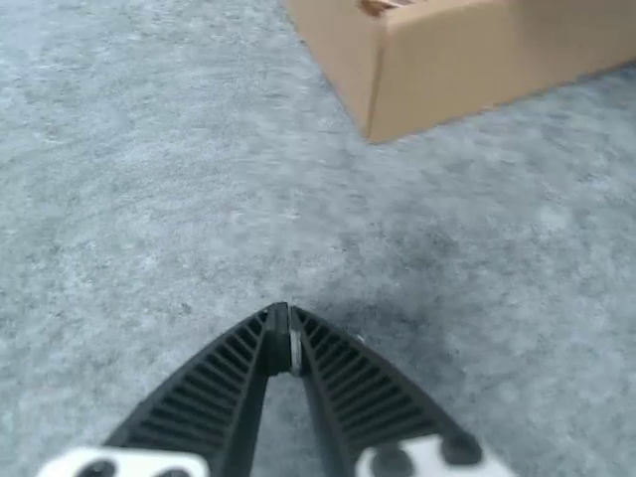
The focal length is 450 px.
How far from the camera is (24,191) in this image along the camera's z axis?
20.1 cm

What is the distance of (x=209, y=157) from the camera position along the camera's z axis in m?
0.21

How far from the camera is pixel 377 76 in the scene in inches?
7.17

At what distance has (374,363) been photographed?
0.330ft

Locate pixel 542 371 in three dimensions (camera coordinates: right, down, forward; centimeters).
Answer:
(8.5, 5.0, 16.9)

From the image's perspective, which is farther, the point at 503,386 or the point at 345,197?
the point at 345,197

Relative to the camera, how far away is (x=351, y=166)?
0.695ft

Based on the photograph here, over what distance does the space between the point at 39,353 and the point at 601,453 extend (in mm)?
206

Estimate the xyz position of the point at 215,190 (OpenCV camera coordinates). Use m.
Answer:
(-0.046, -0.022, 0.203)

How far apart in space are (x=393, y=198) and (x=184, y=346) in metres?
0.11

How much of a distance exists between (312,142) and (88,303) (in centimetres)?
12.1

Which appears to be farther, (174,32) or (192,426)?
(174,32)

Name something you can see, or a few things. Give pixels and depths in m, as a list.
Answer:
- grey carpet [150, 149]: 0.214 m

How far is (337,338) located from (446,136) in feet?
0.47

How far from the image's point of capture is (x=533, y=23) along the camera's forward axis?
0.19 metres

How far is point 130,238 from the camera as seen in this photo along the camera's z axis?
191 millimetres

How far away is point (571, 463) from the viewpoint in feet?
0.51
